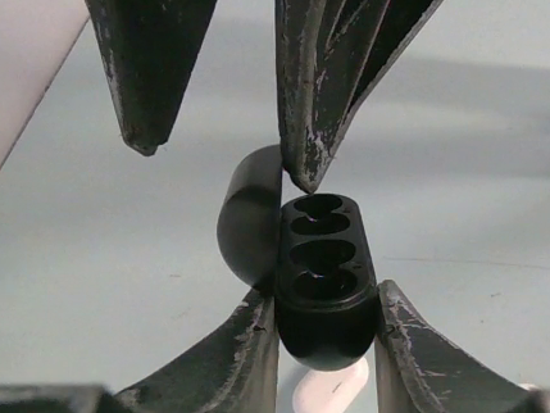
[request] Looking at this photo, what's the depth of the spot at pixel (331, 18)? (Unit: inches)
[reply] 5.2
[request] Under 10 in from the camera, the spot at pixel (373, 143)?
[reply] No
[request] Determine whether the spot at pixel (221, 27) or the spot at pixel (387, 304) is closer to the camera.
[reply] spot at pixel (387, 304)
